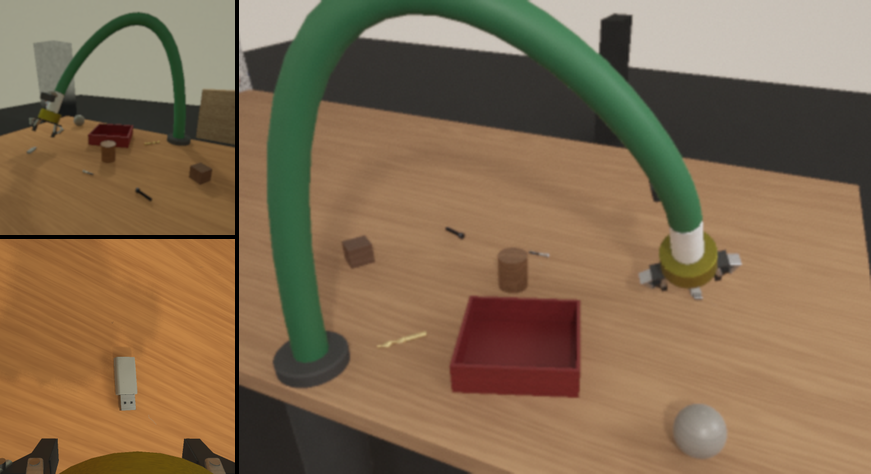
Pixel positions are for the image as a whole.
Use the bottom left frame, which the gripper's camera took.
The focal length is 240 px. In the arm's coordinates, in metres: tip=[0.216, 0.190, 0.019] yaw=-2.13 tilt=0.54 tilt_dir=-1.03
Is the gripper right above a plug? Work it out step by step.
Plug: at (125, 382)
Where the gripper would land: (97, 439)
Error right in the image ≈ 0.020 m
Error up in the image ≈ 0.042 m
Image right, in the arm's axes = (cos(yaw), sin(yaw)) = (cos(-2.13), sin(-2.13)) = (-0.531, -0.848)
Image up, in the arm's axes = (-sin(yaw), cos(yaw)) = (0.848, -0.531)
Move = error right × image right + error up × image up = 0.020 × (-0.531, -0.848) + 0.042 × (0.848, -0.531) = (0.025, -0.039) m
New position = tip + move = (0.216, 0.190) + (0.025, -0.039) = (0.241, 0.151) m
Length of the move = √(0.025² + (-0.039)²) = 0.046 m
Lined up (within 0.02 m)? 0.046 ≥ 0.02, so no
